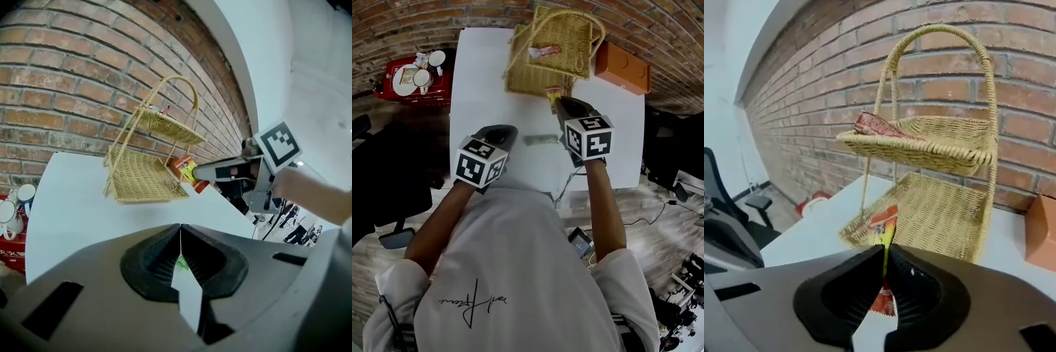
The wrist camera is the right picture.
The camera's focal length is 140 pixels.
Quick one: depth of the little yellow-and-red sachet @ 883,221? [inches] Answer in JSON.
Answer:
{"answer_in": 5.2}
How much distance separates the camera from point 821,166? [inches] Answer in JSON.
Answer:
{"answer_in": 28.8}
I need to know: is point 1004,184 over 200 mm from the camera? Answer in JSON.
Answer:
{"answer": true}
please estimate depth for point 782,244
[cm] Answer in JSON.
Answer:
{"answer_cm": 28.0}
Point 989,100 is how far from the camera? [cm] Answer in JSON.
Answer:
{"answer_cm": 10.5}
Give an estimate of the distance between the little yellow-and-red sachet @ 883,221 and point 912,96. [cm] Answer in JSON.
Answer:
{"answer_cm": 31.1}
